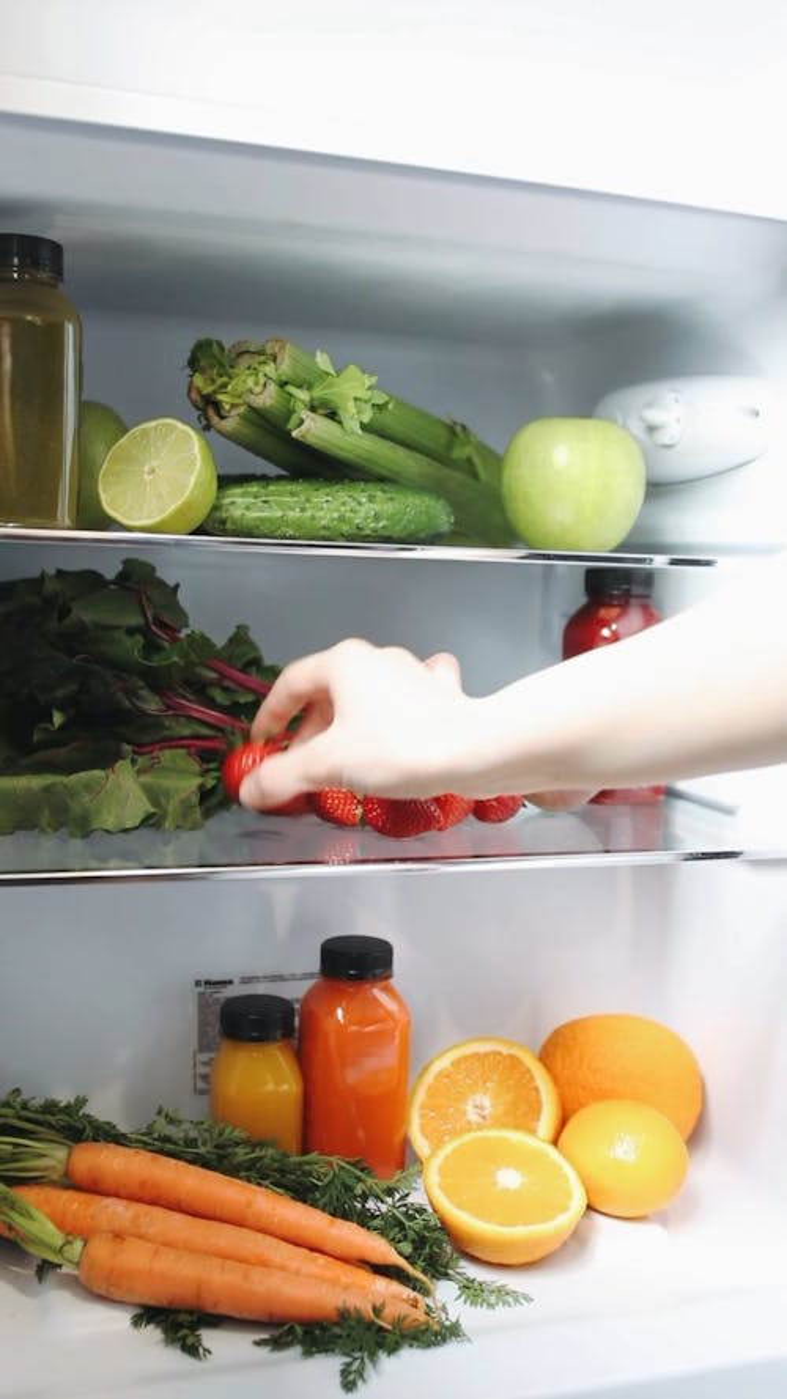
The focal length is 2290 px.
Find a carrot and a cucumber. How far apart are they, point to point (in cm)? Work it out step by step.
Carrot: pixel (216, 1198), depth: about 117.2 cm
Cucumber: pixel (328, 512), depth: about 114.8 cm
Offset in the image plane: about 35.4 cm
Depth offset = 117.2 - 114.8 = 2.4 cm
Straight-line distance = sqrt(offset in the image plane^2 + depth offset^2) = sqrt(35.4^2 + 2.4^2) = 35.5 cm
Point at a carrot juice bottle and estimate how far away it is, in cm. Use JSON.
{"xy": [356, 1055], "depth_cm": 123.9}
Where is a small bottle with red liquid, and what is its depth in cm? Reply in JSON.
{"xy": [614, 625], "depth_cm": 126.6}
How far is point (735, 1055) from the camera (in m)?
1.30
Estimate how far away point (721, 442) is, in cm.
121.7
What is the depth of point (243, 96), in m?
1.03
